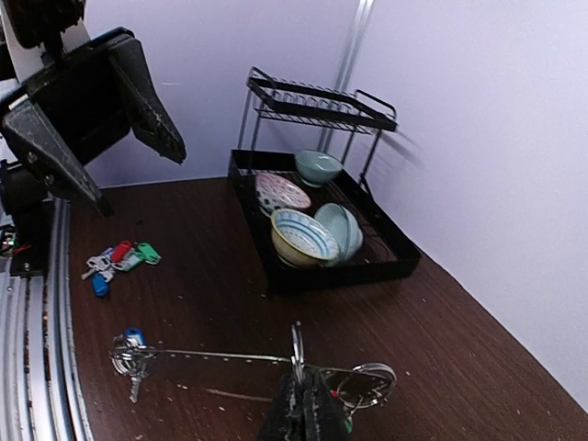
### Looking at this photo, is the spot at (328, 167) or the spot at (544, 295) farther from where the picture was taken? Reply in plain English.
The spot at (328, 167) is deeper.

### What's the camera depth reading for the spot at (81, 285)? Roughly is fine. Reply in plain English.
Its depth is about 378 mm.

### Say whether the spot at (486, 133) sits closer to the lens than the spot at (542, 149) does.
No.

### Which is farther out, the spot at (116, 334) or the spot at (118, 379)? Reply in plain English.
The spot at (116, 334) is farther.

### What's the straight distance from the spot at (116, 334) over to the spot at (118, 379)? Roughly is fine. Reply in plain English.
They're about 66 mm apart.

### Now find how far the spot at (544, 295) is from the spot at (486, 133). Roughly is fine. Reply in plain English.
They're about 343 mm apart.

